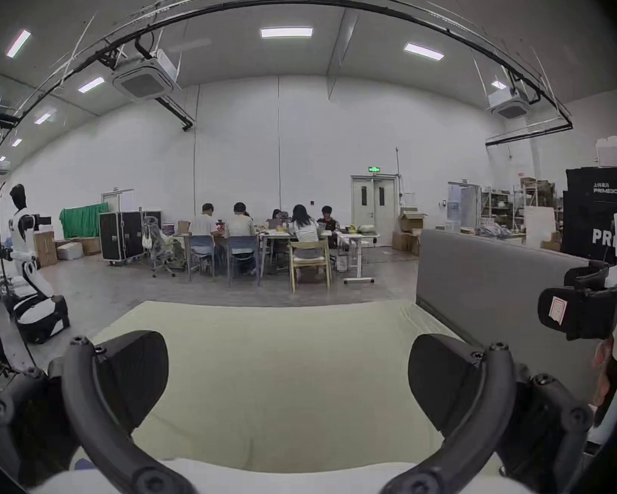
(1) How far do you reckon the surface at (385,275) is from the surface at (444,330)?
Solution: Somewhere around 9.0 ft.
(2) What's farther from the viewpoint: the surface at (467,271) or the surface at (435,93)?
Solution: My answer is the surface at (435,93).
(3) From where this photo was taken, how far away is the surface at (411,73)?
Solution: Approximately 15.8 ft.
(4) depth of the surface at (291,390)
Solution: About 2.2 ft.
